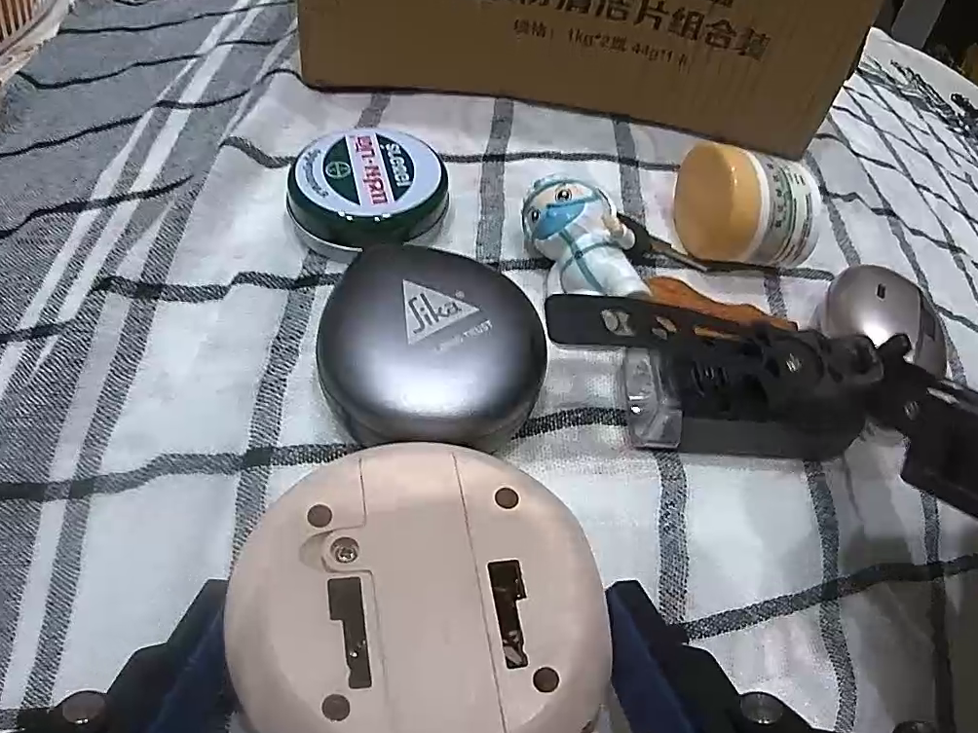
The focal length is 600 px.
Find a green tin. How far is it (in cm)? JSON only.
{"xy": [370, 188], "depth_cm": 16.1}
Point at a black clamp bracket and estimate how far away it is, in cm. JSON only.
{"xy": [731, 387], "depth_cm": 13.0}
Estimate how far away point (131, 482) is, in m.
0.134
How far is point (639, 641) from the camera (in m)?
0.091
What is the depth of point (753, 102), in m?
0.195
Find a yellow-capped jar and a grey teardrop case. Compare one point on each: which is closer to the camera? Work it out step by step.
Yellow-capped jar: pixel (745, 202), depth ≈ 15.2 cm
Grey teardrop case: pixel (433, 348), depth ≈ 12.6 cm
Depths: 12.6 < 15.2
Answer: grey teardrop case
